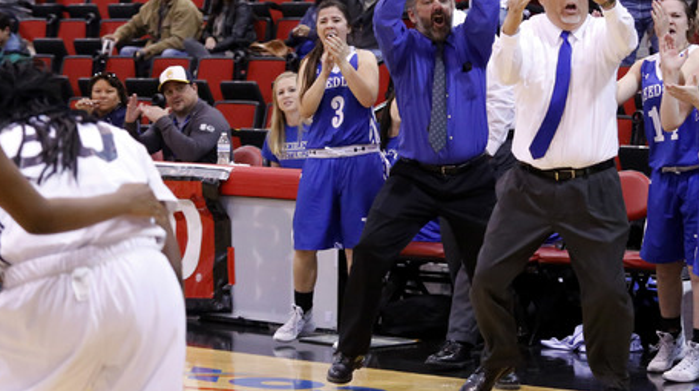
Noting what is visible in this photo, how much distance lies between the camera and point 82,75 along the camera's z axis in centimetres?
1351

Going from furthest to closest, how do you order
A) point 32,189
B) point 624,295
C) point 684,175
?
point 684,175
point 624,295
point 32,189

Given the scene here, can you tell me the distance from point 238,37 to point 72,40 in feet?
8.93

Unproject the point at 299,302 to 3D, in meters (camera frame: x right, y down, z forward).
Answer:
(-0.30, 0.65, 7.81)

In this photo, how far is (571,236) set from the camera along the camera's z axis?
5610 mm

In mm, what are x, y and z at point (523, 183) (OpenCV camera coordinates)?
(774, -54, 5705)

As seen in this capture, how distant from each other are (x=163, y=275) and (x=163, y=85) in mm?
5762

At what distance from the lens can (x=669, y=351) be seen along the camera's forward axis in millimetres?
6832

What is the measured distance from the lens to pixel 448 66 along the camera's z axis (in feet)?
20.7

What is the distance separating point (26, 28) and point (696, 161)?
10.4 m

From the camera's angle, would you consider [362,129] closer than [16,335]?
No

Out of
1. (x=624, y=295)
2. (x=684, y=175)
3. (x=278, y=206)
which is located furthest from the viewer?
(x=278, y=206)

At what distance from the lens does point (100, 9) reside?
15.7 metres

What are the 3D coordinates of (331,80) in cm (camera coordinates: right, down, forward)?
(-10, -66, 743)

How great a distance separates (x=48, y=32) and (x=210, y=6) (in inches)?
98.1

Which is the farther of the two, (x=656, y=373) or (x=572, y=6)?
(x=656, y=373)

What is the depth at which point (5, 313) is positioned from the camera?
3.10 m

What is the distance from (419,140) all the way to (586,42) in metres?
0.99

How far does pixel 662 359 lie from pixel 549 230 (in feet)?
5.09

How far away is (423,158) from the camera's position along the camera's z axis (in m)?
6.23

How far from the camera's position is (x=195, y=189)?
8.41 metres

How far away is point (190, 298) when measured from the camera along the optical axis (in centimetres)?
859

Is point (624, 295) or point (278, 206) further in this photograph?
point (278, 206)
